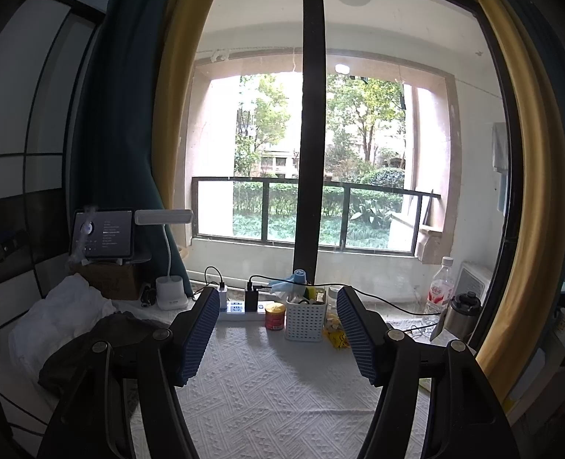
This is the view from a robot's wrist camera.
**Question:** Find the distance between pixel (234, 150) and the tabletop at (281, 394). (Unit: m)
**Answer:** 0.745 metres

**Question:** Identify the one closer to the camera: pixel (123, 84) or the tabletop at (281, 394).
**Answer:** the tabletop at (281, 394)

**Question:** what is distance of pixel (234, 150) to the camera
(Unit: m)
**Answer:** 0.761 metres

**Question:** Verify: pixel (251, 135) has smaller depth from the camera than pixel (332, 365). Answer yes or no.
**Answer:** no

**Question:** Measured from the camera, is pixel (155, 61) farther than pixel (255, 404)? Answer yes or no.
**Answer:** yes

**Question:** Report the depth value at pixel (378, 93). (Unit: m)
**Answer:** 0.696 metres

